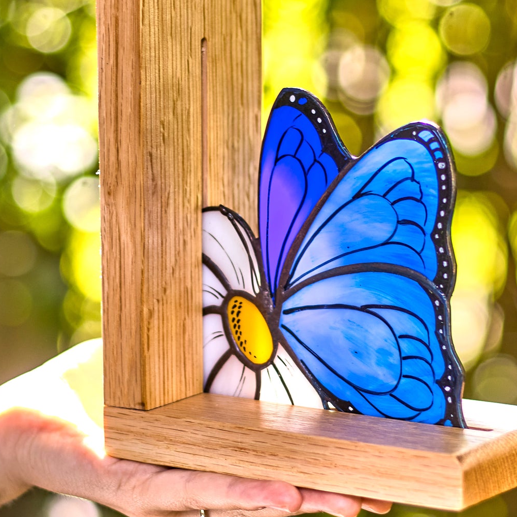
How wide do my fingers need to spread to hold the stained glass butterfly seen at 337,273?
10.0 cm
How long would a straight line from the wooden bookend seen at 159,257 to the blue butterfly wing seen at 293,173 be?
6.5 cm
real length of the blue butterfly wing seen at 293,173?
8.3 cm
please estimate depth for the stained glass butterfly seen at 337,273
58.0 cm
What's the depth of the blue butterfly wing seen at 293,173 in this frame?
59.5 cm
